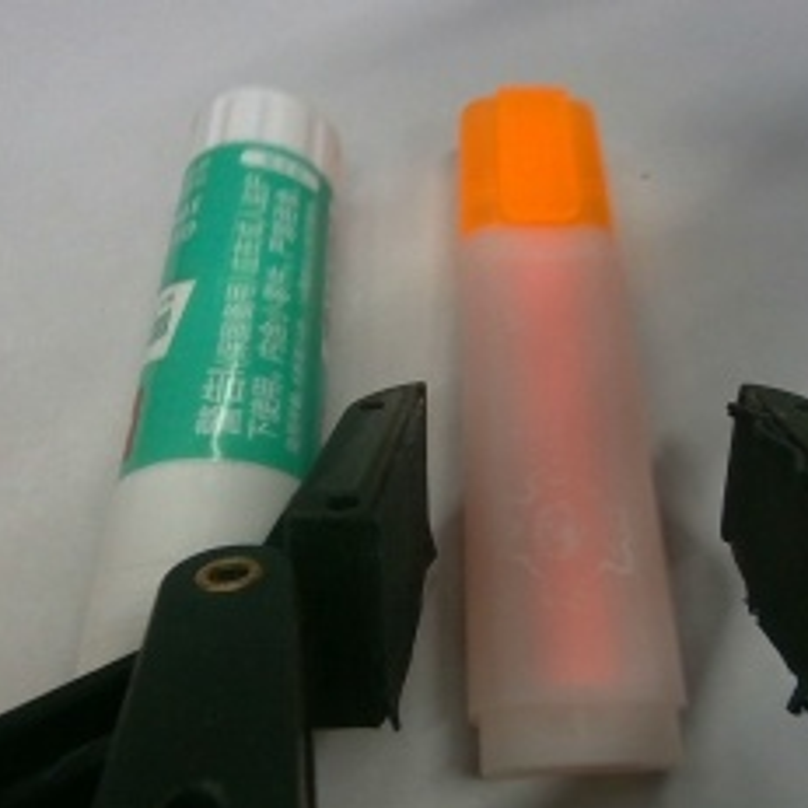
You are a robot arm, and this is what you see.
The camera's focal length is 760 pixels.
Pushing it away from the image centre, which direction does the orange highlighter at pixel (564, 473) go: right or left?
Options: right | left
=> right
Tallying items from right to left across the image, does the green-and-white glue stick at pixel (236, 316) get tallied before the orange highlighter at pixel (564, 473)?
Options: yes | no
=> no
